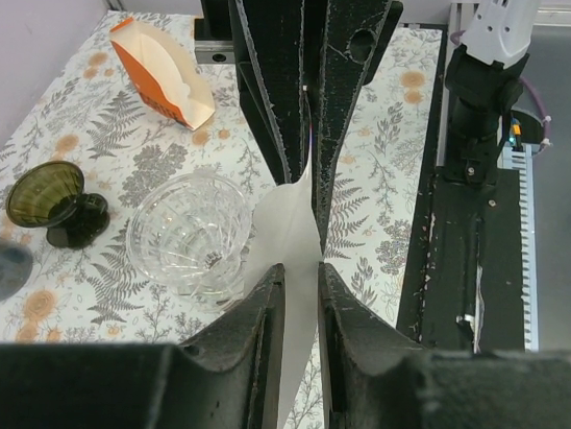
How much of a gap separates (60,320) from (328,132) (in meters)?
0.540

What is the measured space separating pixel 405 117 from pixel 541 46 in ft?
0.908

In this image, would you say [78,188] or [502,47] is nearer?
[502,47]

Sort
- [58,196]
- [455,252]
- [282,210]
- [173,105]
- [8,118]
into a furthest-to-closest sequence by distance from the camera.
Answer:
[8,118] → [173,105] → [58,196] → [455,252] → [282,210]

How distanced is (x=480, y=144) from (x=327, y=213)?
1.618ft

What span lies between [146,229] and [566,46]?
2.366 feet

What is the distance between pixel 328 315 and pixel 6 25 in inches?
34.15

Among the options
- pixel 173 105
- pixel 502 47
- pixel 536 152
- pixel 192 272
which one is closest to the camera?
pixel 192 272

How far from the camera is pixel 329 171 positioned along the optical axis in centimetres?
14.2

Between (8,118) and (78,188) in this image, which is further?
(8,118)

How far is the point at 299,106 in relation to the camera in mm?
131

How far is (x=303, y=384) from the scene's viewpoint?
45.6 centimetres

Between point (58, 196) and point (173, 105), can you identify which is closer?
point (58, 196)

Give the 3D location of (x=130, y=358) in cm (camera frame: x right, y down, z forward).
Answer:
(-1.3, 1.2, 3.4)

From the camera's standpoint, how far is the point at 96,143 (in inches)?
27.67

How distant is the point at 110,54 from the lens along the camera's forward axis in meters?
0.827

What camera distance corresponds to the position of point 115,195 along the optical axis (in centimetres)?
63.9

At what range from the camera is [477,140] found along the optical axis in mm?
563

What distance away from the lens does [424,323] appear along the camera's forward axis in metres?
0.466

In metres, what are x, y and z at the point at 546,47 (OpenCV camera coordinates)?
(0.436, -0.279, 0.659)

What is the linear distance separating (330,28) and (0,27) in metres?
0.820

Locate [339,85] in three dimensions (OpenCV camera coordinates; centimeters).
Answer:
(1.7, -4.0, 12.8)

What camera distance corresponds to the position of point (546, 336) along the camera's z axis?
17.18 inches
